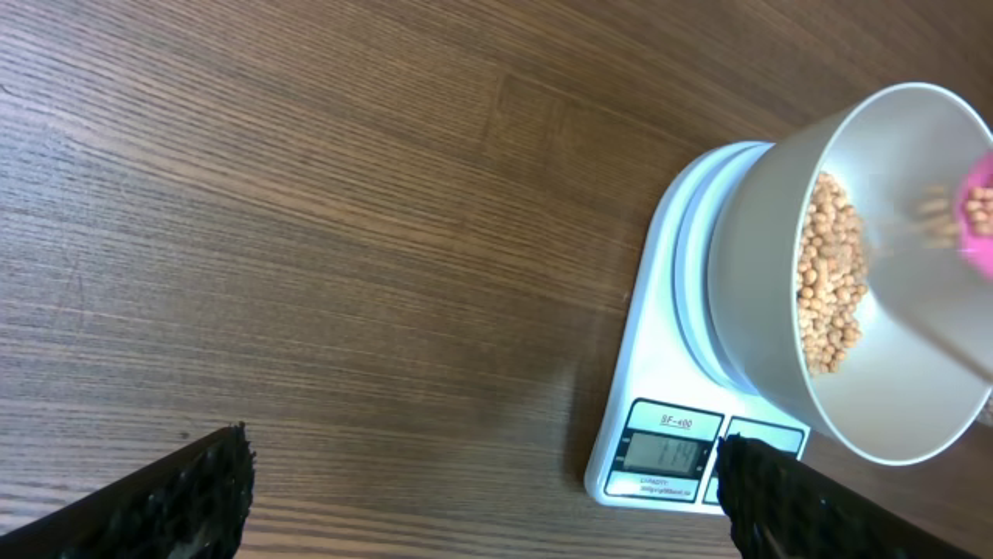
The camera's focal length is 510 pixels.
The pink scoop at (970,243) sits 30 cm from the gripper's fingertips.
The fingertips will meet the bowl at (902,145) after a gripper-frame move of 21 cm right, 2 cm up and 19 cm forward.
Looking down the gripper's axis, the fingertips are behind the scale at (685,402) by 14 cm.
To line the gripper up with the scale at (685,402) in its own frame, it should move 10 cm right and 11 cm down.
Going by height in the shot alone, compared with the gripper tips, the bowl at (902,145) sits higher.
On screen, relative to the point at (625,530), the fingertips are higher.
